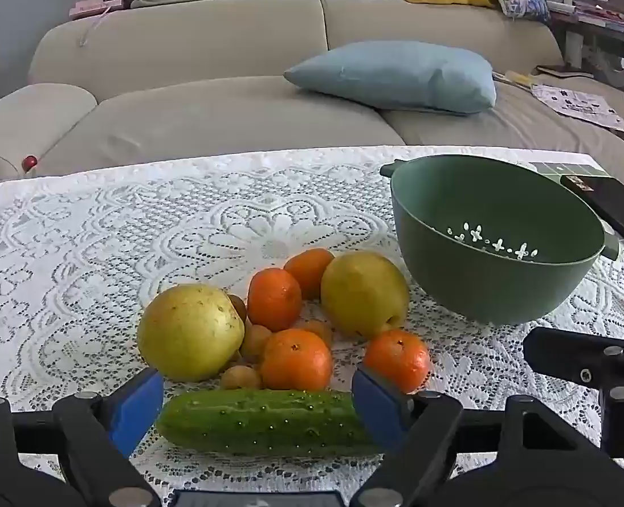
Prompt: Kindly provide the distance between the surface at (87, 106) and the surface at (130, 8). (in cm) Tell me briefly.
Response: Roughly 41.2 cm in a straight line.

Prompt: If I drew a straight line from the surface at (497, 197) to the surface at (204, 44), how long would it be (cm)? Tell me briefly.
Response: Just about 108.7 cm.

Prompt: Find the distance between the surface at (293, 285) and the surface at (521, 156). (in cm) Tell me briefly.
Response: Close to 56.5 cm.

Prompt: Does the surface at (204, 44) lie beyond 87 cm of the camera? Yes or no?
Response: yes

Prompt: What's the depth of the surface at (20, 235) in this frame (cm)? Tell me briefly.
Response: That's 43.8 cm.

